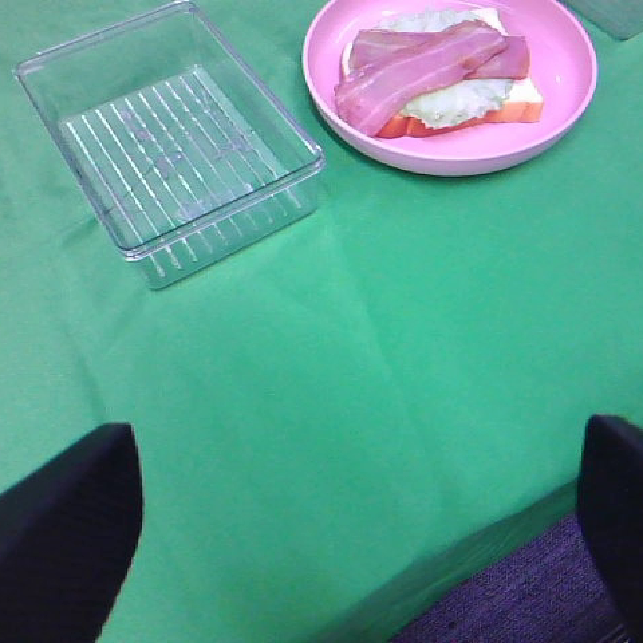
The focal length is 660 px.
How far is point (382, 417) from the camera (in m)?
0.367
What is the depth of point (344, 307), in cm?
40.3
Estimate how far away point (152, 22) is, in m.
0.478
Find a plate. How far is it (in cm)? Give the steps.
Pixel: (564, 67)
Endpoints: (308, 87), (594, 87)
Size in pixels = 594 - 308 = 286 px
True size ≈ 19.9 cm
Distance from the camera = focal length × true size / size in pixels = 660 × 19.9 / 286 = 45.9 cm
